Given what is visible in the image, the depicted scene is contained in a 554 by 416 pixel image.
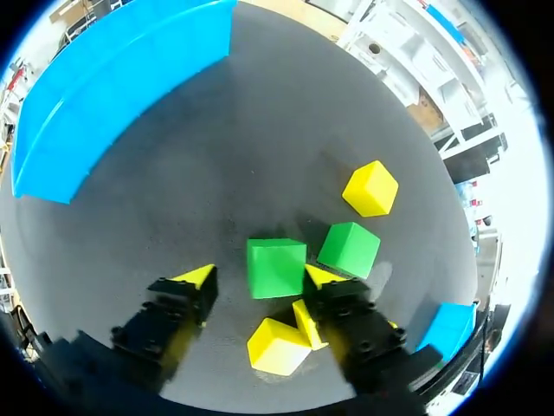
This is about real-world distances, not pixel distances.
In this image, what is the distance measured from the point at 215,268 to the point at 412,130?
274 mm

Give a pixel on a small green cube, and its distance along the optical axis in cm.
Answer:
[274,266], 9.3 cm

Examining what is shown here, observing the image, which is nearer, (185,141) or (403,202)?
(185,141)

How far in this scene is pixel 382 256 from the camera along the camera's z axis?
0.438 ft

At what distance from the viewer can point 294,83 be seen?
0.148 meters

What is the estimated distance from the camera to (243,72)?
0.461ft

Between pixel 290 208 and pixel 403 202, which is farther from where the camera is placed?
pixel 403 202

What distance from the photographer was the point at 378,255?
13.3cm

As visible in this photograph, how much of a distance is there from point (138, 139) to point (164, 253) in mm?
92

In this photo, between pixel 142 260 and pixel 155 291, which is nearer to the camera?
pixel 155 291

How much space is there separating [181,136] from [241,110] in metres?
0.051

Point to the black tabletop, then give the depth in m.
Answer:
(173, 156), 0.119 m

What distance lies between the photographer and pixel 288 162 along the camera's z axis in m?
0.132

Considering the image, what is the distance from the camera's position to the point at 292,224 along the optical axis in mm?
126

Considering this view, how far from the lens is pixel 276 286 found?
3.63 inches

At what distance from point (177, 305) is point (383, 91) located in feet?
0.977

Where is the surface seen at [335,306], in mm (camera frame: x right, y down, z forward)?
(33, 49, 72)

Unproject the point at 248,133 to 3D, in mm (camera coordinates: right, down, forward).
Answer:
(-13, -52, 131)

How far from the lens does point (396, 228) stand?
0.141 meters
